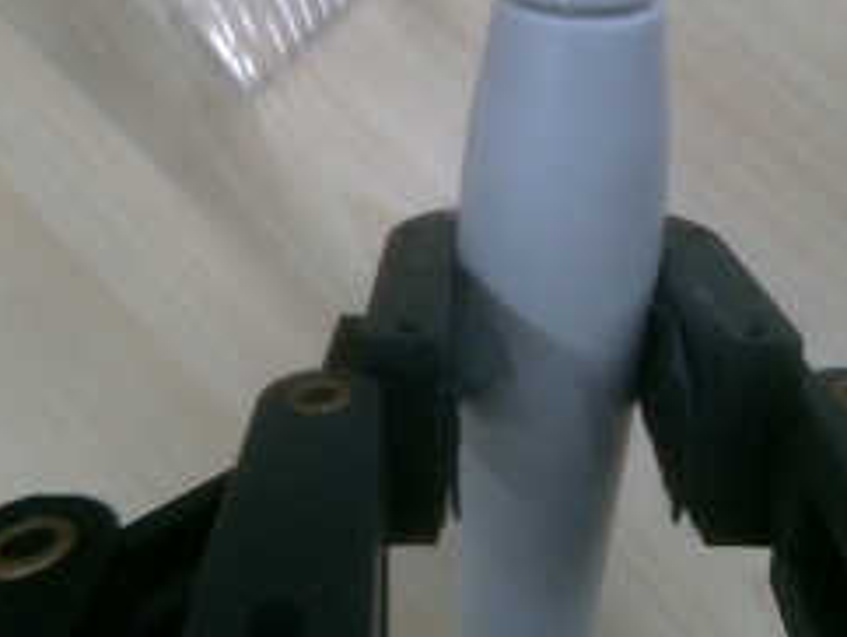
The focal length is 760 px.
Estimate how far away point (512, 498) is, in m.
0.096
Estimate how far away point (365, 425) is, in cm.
6.5
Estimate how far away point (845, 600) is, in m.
0.063
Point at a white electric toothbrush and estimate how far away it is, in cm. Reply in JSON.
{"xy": [565, 134], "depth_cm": 7.7}
